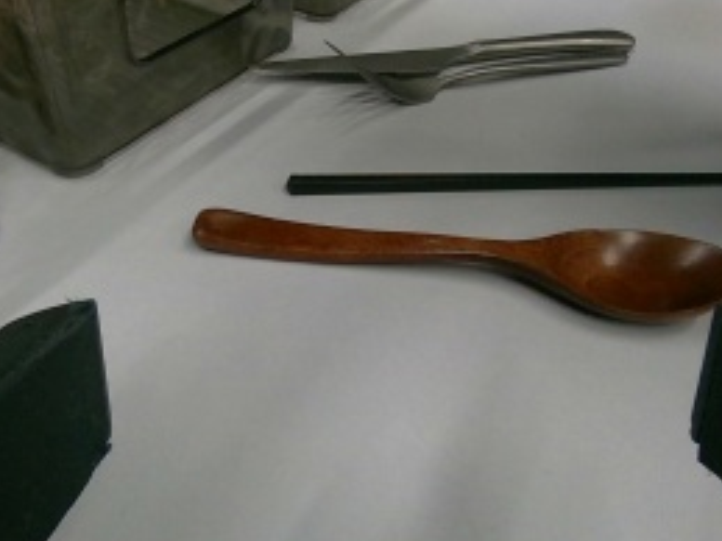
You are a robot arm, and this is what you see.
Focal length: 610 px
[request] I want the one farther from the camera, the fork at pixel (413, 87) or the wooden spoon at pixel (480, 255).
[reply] the fork
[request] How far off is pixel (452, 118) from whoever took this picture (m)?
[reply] 0.288 metres
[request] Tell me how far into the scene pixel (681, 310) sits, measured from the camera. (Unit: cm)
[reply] 20.0 centimetres
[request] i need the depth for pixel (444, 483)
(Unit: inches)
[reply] 6.3 inches
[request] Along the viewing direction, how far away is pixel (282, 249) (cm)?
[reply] 20.7 centimetres
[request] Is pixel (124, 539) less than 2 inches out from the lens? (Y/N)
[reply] N
